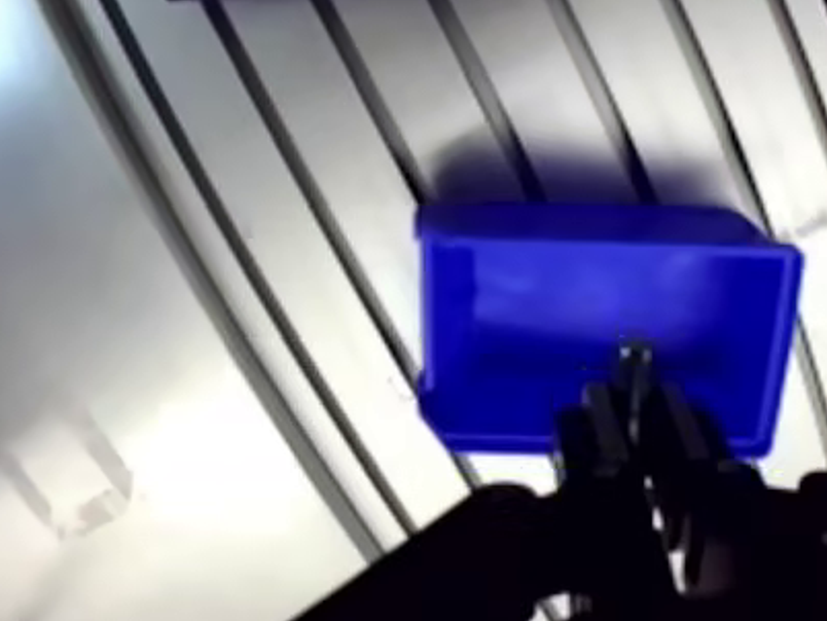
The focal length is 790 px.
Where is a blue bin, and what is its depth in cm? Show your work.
Pixel: (560, 278)
Edges: (423, 327), (792, 331)
Apparent size = √((792 - 423)² + (331 - 327)²) = 369 px
Real size ≈ 16.9 cm
Distance from the camera = focal length × real size / apparent size = 790 × 16.9 / 369 = 36.2 cm
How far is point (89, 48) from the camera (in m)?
0.36
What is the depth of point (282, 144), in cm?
38.1
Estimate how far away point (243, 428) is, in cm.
42.7
